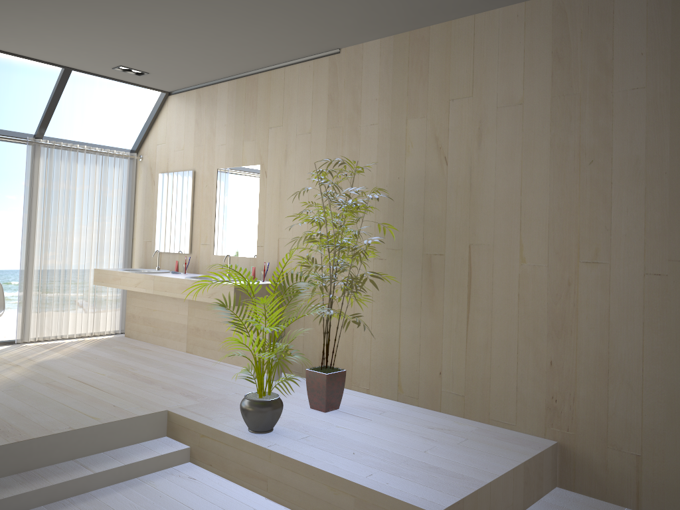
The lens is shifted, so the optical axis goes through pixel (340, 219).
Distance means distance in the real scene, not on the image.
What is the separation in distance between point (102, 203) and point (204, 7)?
326cm

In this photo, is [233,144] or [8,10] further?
[233,144]

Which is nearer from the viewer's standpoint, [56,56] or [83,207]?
[56,56]

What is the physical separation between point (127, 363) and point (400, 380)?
253 centimetres

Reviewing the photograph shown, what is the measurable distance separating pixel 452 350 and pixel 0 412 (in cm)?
294

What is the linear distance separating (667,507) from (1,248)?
51.0ft

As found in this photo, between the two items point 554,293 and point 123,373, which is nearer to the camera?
point 554,293

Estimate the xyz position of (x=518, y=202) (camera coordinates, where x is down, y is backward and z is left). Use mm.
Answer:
(-113, -3776, -1145)

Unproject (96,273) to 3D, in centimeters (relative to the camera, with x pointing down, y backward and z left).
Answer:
(58, -634, 262)

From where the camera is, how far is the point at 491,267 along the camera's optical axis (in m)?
3.87

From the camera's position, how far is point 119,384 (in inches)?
177

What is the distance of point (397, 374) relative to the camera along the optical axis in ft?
14.2

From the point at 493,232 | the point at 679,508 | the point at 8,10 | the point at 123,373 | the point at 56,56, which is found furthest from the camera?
the point at 56,56

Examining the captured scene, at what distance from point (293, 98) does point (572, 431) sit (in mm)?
3418

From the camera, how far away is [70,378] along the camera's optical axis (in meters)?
4.63

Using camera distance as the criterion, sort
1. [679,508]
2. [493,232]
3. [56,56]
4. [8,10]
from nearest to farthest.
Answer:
[679,508]
[493,232]
[8,10]
[56,56]

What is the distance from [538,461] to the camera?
3307mm

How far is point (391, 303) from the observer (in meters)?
4.39

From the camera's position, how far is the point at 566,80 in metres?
3.61

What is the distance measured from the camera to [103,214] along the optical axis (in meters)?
6.55

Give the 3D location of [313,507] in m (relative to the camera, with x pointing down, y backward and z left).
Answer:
(1.46, -2.98, 0.14)

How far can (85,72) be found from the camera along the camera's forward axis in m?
5.84

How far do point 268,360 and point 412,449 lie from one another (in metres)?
0.95
